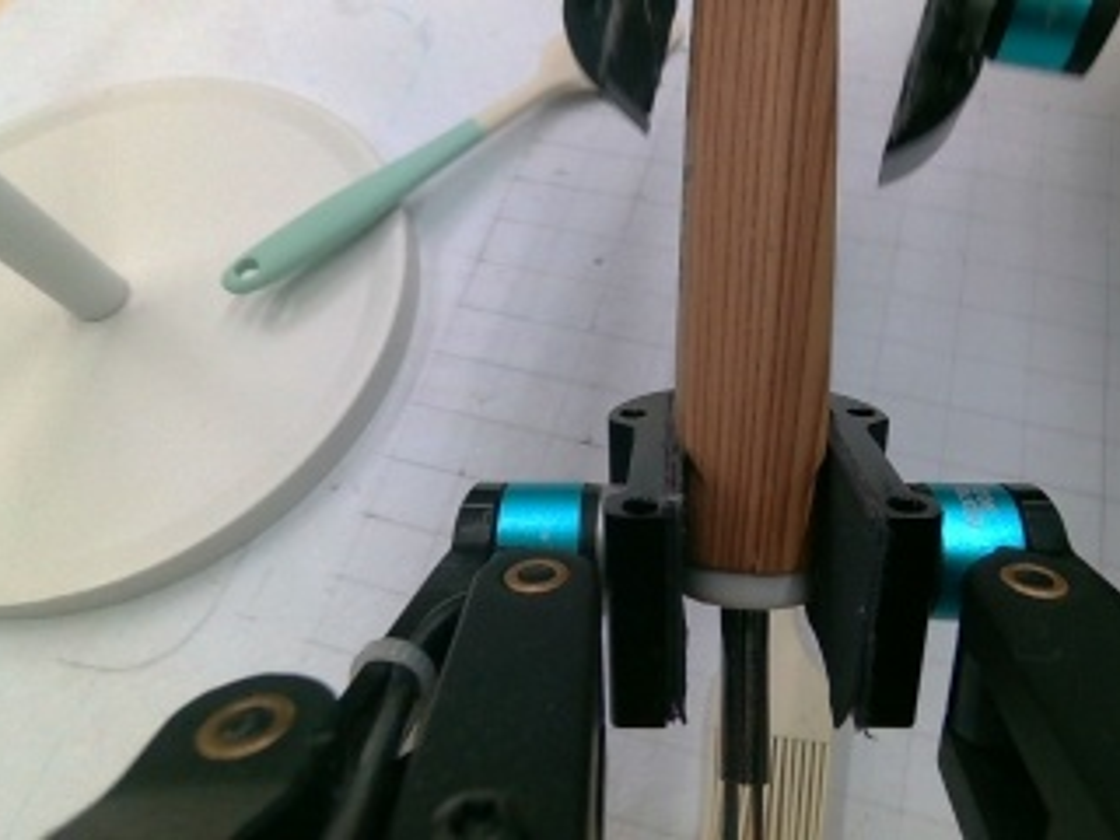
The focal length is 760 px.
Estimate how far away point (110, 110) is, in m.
0.294
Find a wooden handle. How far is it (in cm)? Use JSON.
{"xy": [764, 61], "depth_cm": 7.9}
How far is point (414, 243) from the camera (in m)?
0.272
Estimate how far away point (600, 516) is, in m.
0.084
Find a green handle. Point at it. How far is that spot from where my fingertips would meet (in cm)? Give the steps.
Where the fingertips would meet: at (733, 470), depth ≈ 11.4 cm
Green handle: at (344, 215), depth ≈ 25.6 cm
Forward = object depth − fingertip depth = 25.6 − 11.4 = 14.2 cm
Right of the fingertips ≈ -11.9 cm
Down from the fingertips ≈ -7.7 cm
Distance = √(forward² + right² + down²) = √(14.2² + (-11.9)² + (-7.7)²) = 20.1 cm
